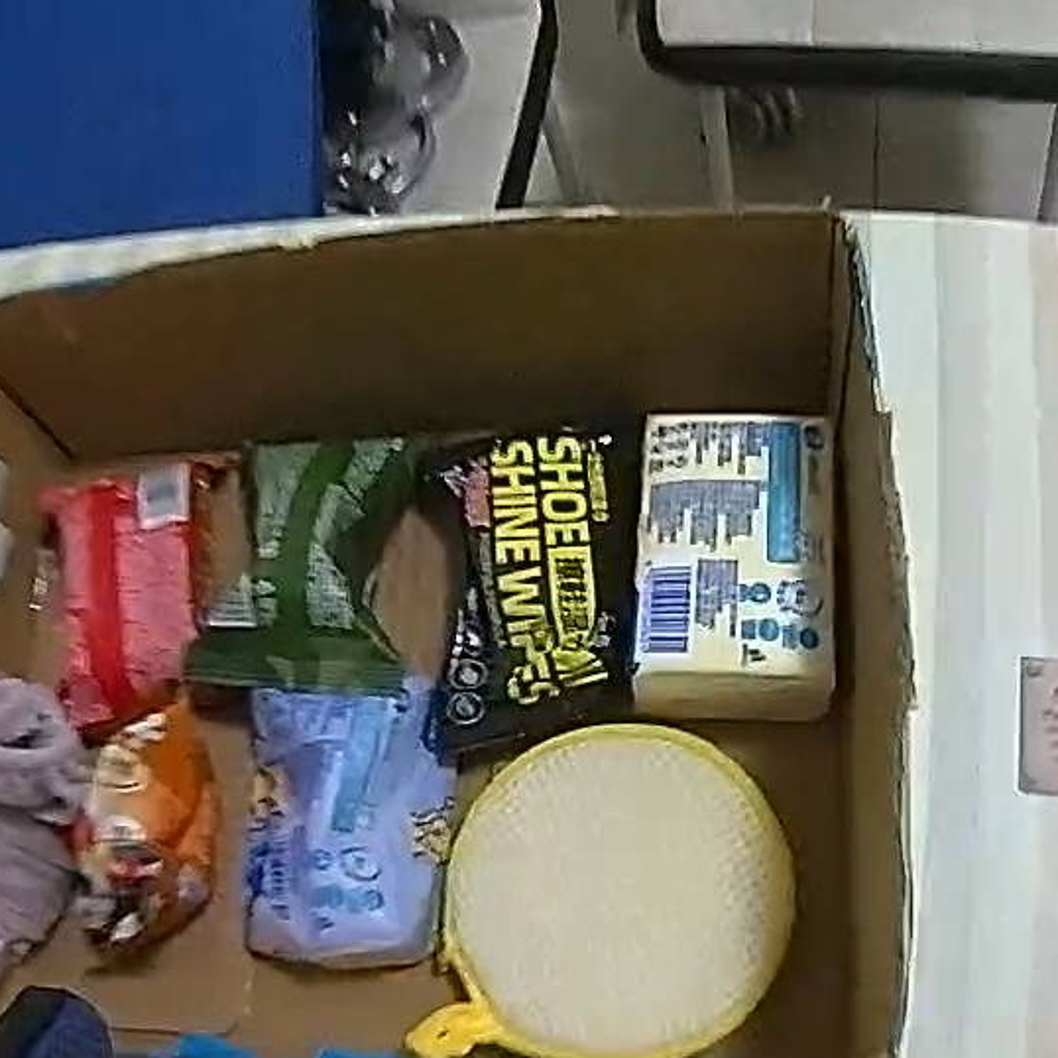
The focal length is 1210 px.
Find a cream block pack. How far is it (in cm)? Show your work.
Location: (736, 567)
Endpoints: (732, 413), (732, 718)
Span in the image = 718 - 413 = 305 px
Actual span ≈ 9.4 cm
Distance from the camera = focal length * actual span / span in the image = 1210 * 9.4 / 305 = 37.3 cm
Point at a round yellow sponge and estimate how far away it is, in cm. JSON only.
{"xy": [620, 891], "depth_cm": 35.0}
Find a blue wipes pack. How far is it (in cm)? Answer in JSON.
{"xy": [337, 822], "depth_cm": 35.0}
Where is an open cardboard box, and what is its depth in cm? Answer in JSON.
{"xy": [864, 417], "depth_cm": 32.4}
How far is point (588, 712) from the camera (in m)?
0.374
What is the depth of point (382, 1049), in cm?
36.0
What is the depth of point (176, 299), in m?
0.376
